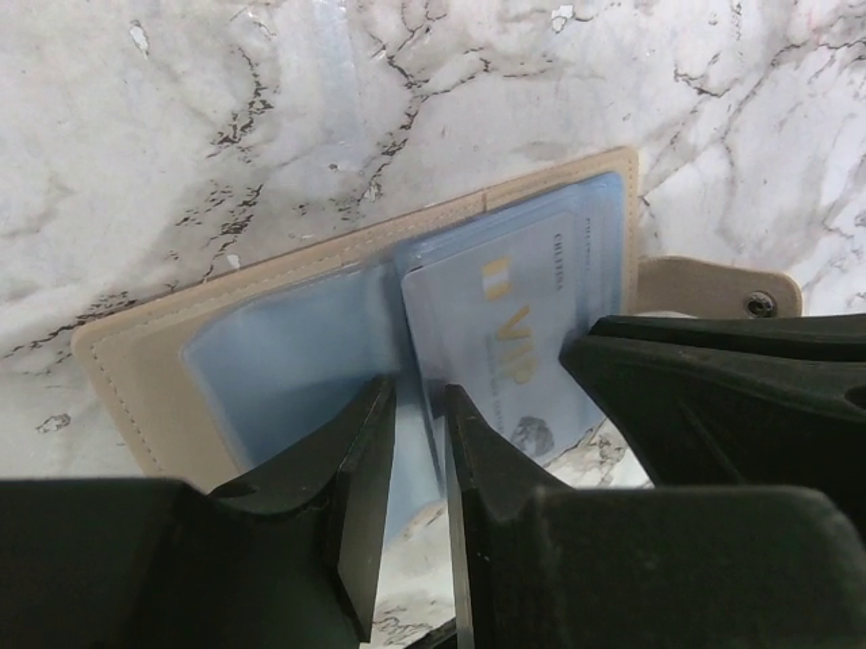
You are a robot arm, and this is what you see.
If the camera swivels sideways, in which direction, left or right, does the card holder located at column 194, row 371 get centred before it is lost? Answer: Left
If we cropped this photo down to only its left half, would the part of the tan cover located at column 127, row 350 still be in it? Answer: Yes
